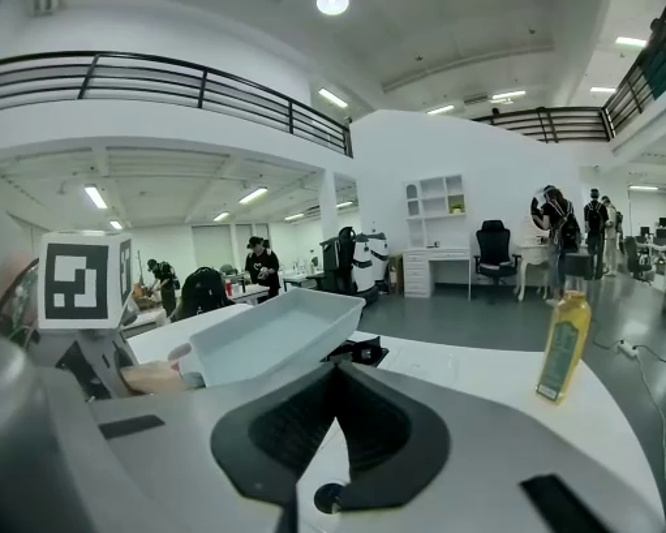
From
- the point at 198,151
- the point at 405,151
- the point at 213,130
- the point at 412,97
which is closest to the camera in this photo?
the point at 213,130

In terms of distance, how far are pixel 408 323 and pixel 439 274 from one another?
1.54m

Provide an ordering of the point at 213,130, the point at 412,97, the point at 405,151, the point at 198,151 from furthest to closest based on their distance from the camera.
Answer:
the point at 412,97 → the point at 405,151 → the point at 198,151 → the point at 213,130

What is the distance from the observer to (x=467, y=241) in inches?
105.94

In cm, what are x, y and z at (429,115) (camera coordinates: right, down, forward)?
(164.4, -263.1, 267.8)

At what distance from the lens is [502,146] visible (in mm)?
2127

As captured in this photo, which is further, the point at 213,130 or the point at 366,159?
the point at 366,159

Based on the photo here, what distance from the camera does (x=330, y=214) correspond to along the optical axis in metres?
3.44

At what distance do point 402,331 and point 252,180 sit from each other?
4.00 meters

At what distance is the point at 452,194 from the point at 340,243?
2032 millimetres

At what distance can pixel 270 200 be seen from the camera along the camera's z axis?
4.88 m

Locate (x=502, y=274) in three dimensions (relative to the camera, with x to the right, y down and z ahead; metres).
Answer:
(2.304, 0.106, 2.154)

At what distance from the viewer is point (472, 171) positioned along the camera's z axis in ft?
8.16

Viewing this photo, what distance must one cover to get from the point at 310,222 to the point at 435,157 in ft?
15.61

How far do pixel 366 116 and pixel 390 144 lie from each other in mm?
870

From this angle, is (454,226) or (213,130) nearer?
(213,130)

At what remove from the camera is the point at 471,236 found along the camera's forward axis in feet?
8.77

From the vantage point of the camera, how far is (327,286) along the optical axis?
2187mm

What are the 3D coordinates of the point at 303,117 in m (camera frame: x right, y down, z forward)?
(-0.595, -2.837, 3.216)

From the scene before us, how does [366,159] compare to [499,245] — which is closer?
[499,245]

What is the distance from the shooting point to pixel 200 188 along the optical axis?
3.66 meters

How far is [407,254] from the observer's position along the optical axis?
2.90m

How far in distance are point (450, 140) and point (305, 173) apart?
288.9cm
